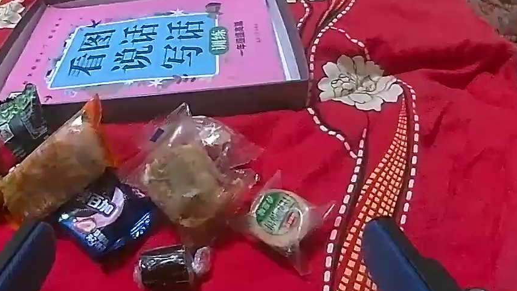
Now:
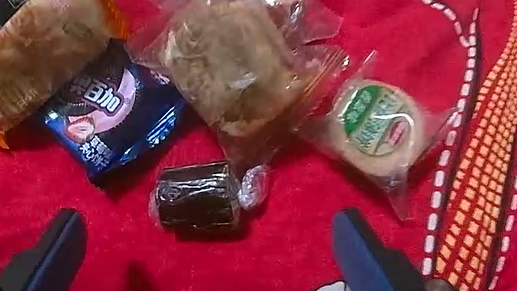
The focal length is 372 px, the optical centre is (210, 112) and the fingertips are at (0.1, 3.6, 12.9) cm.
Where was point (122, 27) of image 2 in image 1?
[115, 159]
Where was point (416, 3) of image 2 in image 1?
[316, 132]
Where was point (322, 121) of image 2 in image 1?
[244, 216]
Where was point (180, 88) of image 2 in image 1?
[153, 199]
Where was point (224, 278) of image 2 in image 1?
out of view
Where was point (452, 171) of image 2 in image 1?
[340, 242]
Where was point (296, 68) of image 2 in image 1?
[225, 185]
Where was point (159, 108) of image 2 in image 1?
[139, 213]
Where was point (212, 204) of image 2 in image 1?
[175, 269]
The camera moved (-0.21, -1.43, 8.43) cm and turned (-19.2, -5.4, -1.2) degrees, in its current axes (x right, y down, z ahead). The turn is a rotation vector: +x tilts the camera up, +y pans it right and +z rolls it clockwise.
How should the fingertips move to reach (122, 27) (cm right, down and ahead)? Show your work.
Match in image 1: (115, 159)
Lens distortion: small
With the camera's turn undone = (115, 159) rotated by (19.2, 5.4, 1.2) degrees = (151, 32)
Disparity in x = 151 - 122 = 29 px
Pixels from centre = 151 - 210 = -59 px
Depth = (focal length * move right - pixels from centre * move ahead) / disparity = (372 * (-0.21) - (-59) * 8.43) / 29 = (-78.12 - (-497.37)) / 29 = 419.25 / 29 = 14.5 cm
Right of the camera ~ -3.6 cm
Down from the camera ~ -3.4 cm
From the fingertips = (right, down, depth) - fingertips = (-3.6, -3.4, 14.5) - (0.1, 3.6, 12.9) = (-3.7, -7.0, 1.6) cm
Would closing now pinch that exact spot? no
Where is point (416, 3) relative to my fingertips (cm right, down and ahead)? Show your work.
Match in image 1: (316, 132)
Lens distortion: too large to triangulate
Depth ~ 16.1 cm
Right of the camera ~ 10.4 cm
Down from the camera ~ -5.5 cm
From the fingertips = (right, down, depth) - fingertips = (10.4, -5.5, 16.1) - (0.1, 3.6, 12.9) = (10.3, -9.1, 3.2) cm
Would closing now pinch that exact spot? no
